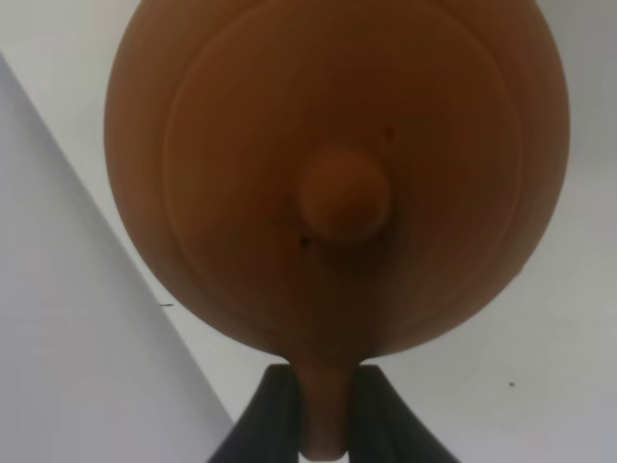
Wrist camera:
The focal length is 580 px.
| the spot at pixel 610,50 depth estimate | 17.5 cm |
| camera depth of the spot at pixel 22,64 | 27.9 cm |
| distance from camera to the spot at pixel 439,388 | 31.6 cm |
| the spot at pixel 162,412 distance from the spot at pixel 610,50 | 28.6 cm |
